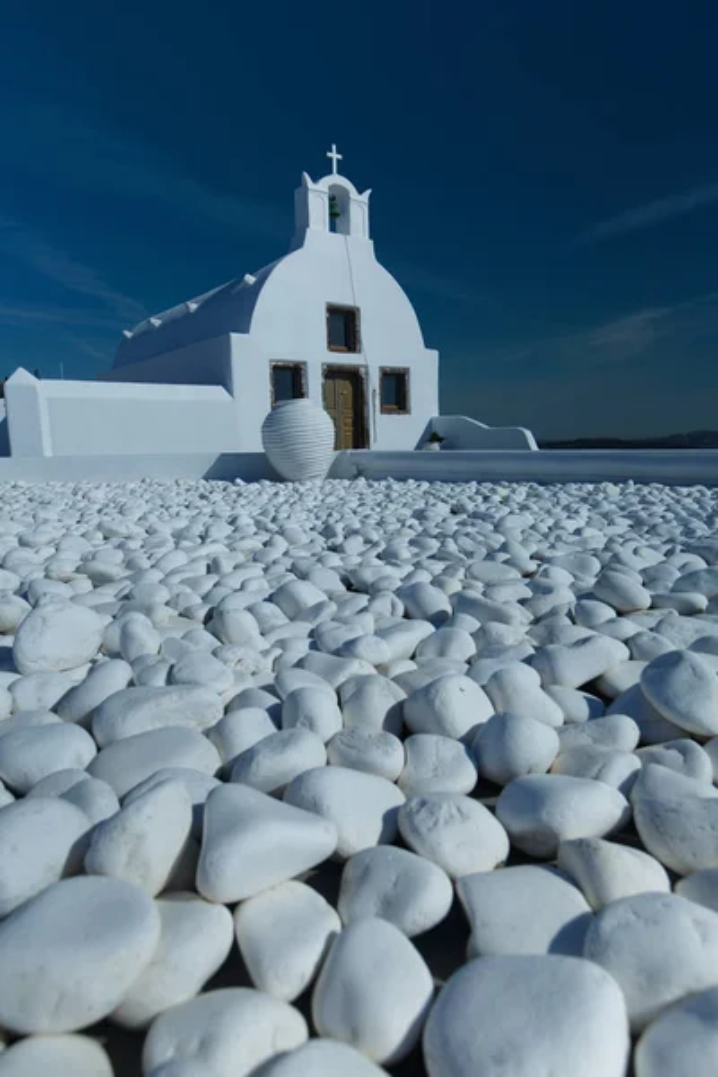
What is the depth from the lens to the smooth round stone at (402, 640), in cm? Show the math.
Edges: (390, 652), (434, 627)
Physical size across the view ~ 10.8 cm
Apparent size = sqrt((434 - 390)**2 + (652 - 627)**2) = 51 px
Focal length ~ 690 px
Distance from the camera = focal length * physical size / apparent size = 690 * 10.8 / 51 = 146.1 cm
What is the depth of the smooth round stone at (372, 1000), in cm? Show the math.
Edges: (392, 924), (336, 1040)
Physical size across the view ~ 10.6 cm
Apparent size = sqrt((392 - 336)**2 + (1040 - 924)**2) = 129 px
Distance from the camera = focal length * physical size / apparent size = 690 * 10.6 / 129 = 56.7 cm
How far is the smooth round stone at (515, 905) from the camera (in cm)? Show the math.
Edges: (463, 910), (591, 910)
Physical size across the view ~ 12.2 cm
Apparent size = 591 - 463 = 128 px
Distance from the camera = focal length * physical size / apparent size = 690 * 12.2 / 128 = 65.8 cm
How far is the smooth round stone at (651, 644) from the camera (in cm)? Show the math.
Edges: (631, 658), (671, 640)
Physical size across the view ~ 8.5 cm
Apparent size = sqrt((671 - 631)**2 + (658 - 640)**2) = 44 px
Distance from the camera = focal length * physical size / apparent size = 690 * 8.5 / 44 = 133.3 cm
